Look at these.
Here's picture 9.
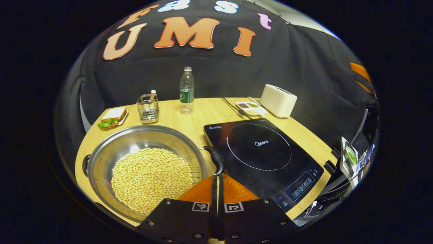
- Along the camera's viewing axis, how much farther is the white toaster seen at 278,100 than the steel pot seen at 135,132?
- about 271 mm
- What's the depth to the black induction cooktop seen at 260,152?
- about 246 mm
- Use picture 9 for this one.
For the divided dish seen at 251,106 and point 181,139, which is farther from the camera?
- the divided dish seen at 251,106
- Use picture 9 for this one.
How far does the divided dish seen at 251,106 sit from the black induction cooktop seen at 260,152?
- about 375 mm
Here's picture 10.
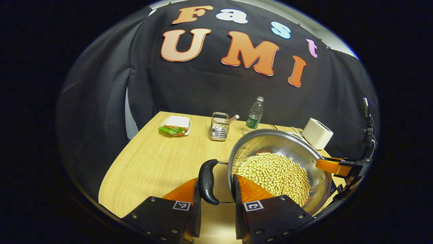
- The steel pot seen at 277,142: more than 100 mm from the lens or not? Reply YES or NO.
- YES
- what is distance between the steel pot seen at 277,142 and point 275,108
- about 586 mm
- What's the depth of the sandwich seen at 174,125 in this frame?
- about 421 mm
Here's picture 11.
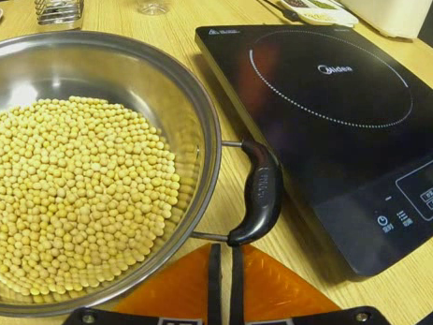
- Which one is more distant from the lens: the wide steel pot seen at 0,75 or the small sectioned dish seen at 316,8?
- the small sectioned dish
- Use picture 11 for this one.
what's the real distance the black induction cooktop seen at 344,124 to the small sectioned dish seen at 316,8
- about 426 mm
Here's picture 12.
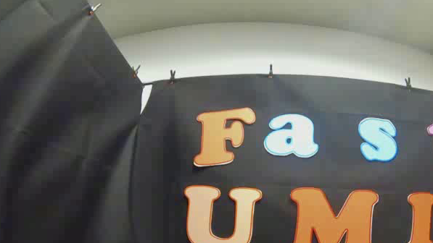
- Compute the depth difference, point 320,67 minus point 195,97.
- about 209 mm
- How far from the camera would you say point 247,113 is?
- about 998 mm
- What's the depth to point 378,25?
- about 1481 mm
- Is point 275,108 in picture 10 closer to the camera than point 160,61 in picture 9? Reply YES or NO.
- NO
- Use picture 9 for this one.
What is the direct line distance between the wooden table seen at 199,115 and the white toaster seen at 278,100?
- about 418 mm
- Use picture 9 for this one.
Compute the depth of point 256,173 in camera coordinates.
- about 192 mm
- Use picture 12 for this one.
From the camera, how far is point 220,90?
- about 1117 mm
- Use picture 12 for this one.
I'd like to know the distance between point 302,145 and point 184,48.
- about 1261 mm
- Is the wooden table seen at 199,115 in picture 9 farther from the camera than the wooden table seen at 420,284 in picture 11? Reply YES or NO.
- YES
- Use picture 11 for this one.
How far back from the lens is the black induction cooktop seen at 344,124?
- about 246 mm
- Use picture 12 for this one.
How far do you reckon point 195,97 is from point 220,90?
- about 124 mm
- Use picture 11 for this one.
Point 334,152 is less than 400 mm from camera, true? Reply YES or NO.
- YES
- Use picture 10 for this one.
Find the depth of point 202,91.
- about 669 mm
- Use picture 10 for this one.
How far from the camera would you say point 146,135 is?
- about 385 mm
